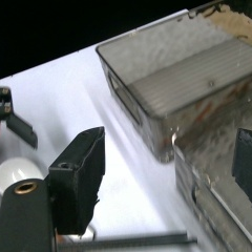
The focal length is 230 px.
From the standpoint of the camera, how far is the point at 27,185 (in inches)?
2.65

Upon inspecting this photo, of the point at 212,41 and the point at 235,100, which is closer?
the point at 235,100

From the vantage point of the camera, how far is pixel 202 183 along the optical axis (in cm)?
14.9

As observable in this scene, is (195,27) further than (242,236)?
Yes

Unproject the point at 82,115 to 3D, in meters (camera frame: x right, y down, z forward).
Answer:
(-0.061, -0.016, 0.330)

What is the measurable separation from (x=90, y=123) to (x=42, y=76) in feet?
0.542

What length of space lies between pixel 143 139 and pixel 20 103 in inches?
8.73

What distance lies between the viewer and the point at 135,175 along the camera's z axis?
0.249 meters

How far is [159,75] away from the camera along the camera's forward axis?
353mm

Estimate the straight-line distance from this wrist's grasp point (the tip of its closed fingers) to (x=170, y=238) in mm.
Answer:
130

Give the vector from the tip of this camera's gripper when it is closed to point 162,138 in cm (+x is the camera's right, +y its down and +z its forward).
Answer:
(1.6, 0.5, 10.6)

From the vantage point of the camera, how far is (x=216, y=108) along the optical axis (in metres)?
0.219

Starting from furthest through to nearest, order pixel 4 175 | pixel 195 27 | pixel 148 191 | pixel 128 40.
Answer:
pixel 195 27, pixel 128 40, pixel 4 175, pixel 148 191

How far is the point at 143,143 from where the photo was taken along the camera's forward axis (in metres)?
0.275

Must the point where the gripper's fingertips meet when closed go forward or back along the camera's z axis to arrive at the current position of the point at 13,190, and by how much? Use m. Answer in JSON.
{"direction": "back", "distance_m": 0.046}

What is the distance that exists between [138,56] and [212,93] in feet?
0.517

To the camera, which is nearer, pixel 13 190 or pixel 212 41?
pixel 13 190

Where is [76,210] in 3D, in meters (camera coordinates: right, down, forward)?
(-0.014, 0.025, 0.068)

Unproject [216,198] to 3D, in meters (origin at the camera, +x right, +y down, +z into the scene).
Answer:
(0.057, 0.045, 0.139)

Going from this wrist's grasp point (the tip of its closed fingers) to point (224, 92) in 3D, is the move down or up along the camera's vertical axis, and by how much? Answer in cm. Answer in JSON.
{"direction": "up", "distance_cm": 3.8}

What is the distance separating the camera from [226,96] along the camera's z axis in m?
0.211

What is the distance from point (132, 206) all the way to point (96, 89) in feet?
0.651

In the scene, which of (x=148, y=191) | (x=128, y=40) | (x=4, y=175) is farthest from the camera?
(x=128, y=40)

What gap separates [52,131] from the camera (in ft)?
1.053

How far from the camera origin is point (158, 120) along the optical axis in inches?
7.71

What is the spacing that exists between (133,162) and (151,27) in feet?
0.599

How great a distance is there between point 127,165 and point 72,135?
9.4cm
